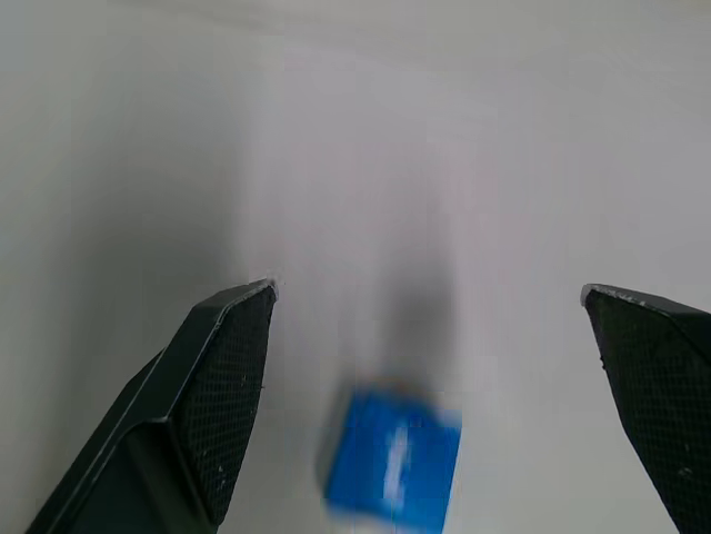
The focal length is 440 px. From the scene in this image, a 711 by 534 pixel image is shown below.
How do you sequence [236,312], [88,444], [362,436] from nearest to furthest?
1. [88,444]
2. [236,312]
3. [362,436]

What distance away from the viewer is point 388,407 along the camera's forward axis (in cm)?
12.1

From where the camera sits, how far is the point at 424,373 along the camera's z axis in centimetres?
13.5

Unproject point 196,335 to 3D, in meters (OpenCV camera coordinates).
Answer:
(-0.024, 0.011, 0.068)

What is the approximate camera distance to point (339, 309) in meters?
0.139

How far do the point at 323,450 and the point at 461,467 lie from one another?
3.9cm

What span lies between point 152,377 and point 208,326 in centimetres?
1.1

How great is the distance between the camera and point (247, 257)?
0.139 m

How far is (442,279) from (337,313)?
40 mm

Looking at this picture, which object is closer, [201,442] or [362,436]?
[201,442]

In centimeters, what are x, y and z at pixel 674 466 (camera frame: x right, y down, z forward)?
(5.2, 3.2, 6.9)

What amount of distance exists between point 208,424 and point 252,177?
0.105 m

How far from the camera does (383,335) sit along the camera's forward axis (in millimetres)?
138

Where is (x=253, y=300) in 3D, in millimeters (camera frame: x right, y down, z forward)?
(-19, 7, 85)

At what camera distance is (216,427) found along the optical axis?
2.63 inches

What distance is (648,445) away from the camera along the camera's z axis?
0.075 m

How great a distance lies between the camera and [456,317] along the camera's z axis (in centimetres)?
14.7

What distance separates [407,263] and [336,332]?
0.121ft

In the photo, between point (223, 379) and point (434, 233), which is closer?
point (223, 379)

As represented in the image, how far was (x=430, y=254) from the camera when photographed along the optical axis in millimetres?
156

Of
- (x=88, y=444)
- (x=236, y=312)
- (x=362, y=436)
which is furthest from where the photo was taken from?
(x=362, y=436)

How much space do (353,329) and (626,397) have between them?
7.5cm
